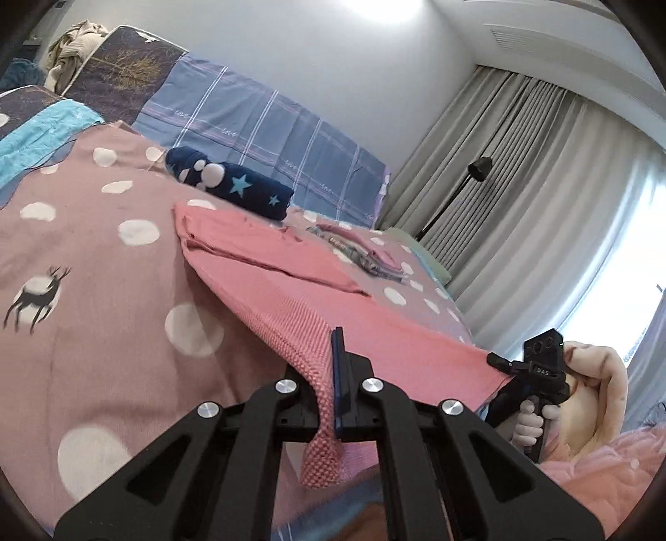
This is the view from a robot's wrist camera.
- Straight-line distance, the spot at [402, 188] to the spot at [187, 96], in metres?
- They're about 1.587 m apart.
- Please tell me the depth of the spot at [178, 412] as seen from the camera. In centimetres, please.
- That's 15.7 cm.
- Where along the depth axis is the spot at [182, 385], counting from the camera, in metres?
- It's about 0.181 m away.
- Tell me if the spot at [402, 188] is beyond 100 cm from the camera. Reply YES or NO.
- YES.
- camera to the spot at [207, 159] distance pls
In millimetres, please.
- 554 mm or so.
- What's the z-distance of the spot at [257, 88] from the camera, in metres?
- Its depth is about 1.012 m.
